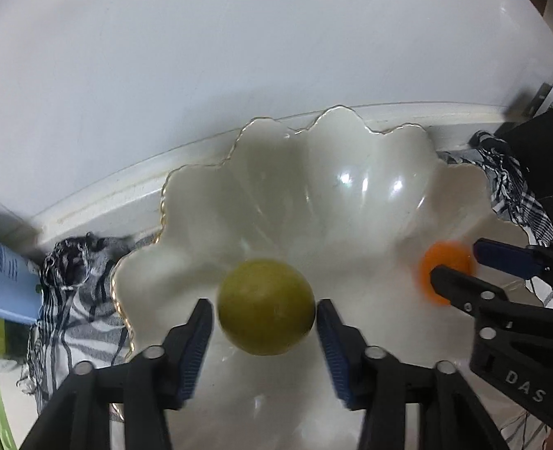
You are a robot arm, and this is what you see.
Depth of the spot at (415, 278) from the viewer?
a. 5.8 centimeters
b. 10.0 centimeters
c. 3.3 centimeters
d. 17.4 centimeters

d

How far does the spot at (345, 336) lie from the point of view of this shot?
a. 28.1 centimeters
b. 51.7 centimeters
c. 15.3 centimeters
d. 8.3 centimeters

d

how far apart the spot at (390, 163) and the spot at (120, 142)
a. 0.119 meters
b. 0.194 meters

b

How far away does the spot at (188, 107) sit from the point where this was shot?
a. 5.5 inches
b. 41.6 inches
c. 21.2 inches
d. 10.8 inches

a

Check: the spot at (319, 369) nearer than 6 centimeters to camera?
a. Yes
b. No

b

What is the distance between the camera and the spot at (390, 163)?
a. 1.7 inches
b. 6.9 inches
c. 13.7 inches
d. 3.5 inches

b

